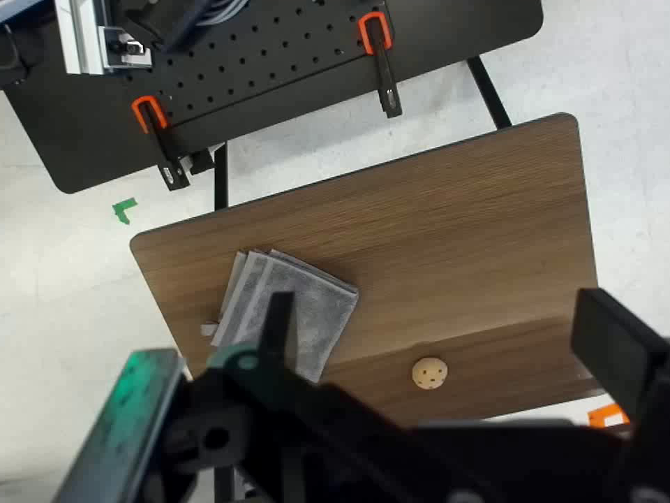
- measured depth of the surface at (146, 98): 58 centimeters
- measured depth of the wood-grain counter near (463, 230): 70 centimeters
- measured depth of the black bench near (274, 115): 61 centimeters
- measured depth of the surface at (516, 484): 8 centimeters
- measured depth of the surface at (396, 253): 72 centimeters
